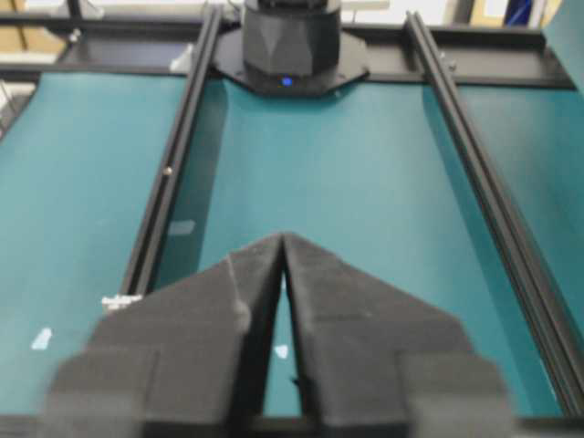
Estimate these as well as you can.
How far is the spot at (239, 67) from where the picture was taken?
Answer:
Roughly 29.8 inches.
How far is the spot at (219, 160) from where the picture was taken?
Answer:
Roughly 24.5 inches.
How far is the spot at (15, 400) from where the picture was taken?
Answer:
Roughly 15.7 inches.
How far is the spot at (335, 290) from where the picture was taken?
Answer:
Roughly 3.9 inches.
How far is the spot at (131, 360) from where the picture was taken?
Answer:
Roughly 2.9 inches.
How far is the spot at (192, 145) from where the picture was taken?
Answer:
Roughly 25.2 inches.
What's the camera's distance to the spot at (46, 321)?
Answer:
Roughly 17.8 inches.
